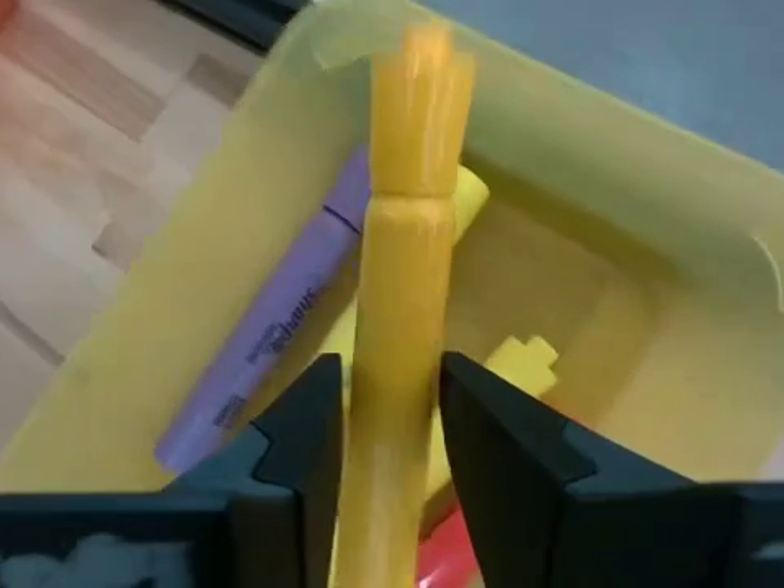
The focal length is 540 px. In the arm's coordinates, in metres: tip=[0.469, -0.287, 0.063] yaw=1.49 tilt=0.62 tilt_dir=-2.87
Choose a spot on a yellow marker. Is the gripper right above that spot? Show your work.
Yellow marker: pixel (412, 229)
Going straight down, the gripper lands at: (401, 380)
Error right in the image ~ 0.005 m
Error up in the image ~ 0.025 m
Image right, in the arm's axes = (cos(yaw), sin(yaw)) = (cos(1.49), sin(1.49)) = (0.081, 0.997)
Image up, in the arm's axes = (-sin(yaw), cos(yaw)) = (-0.997, 0.081)
Move = error right * image right + error up * image up = 0.005 * (0.081, 0.997) + 0.025 * (-0.997, 0.081) = (-0.025, 0.007) m
New position = tip + move = (0.469, -0.287) + (-0.025, 0.007) = (0.444, -0.280) m
Length of the move = sqrt((-0.025)**2 + 0.007**2) = 0.026 m
Lined up (within 0.02 m)? 0.026 >= 0.02, so no
